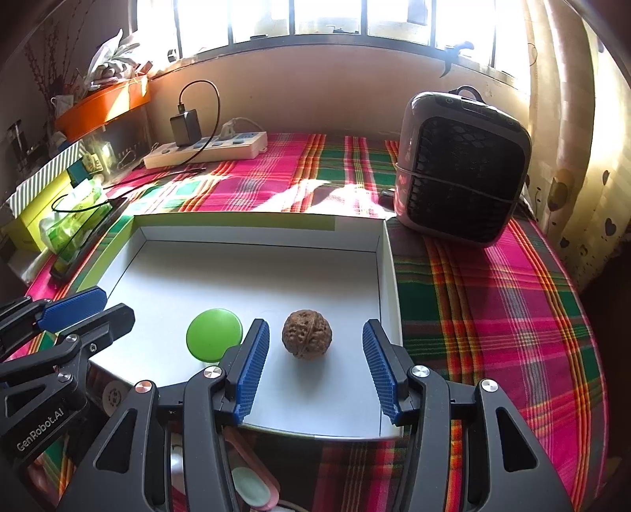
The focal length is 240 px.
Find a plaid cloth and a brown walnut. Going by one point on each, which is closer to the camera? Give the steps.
Plaid cloth: at (493, 295), depth ~ 16.7 cm
Brown walnut: at (307, 334), depth ~ 12.7 cm
Depths: 12.7 < 16.7
Answer: brown walnut
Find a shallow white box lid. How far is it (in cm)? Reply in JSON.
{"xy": [256, 232], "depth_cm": 19.6}
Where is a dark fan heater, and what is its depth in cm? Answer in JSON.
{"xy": [461, 169], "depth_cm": 15.3}
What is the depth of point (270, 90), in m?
0.405
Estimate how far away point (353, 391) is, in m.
0.124
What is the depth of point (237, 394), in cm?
7.0
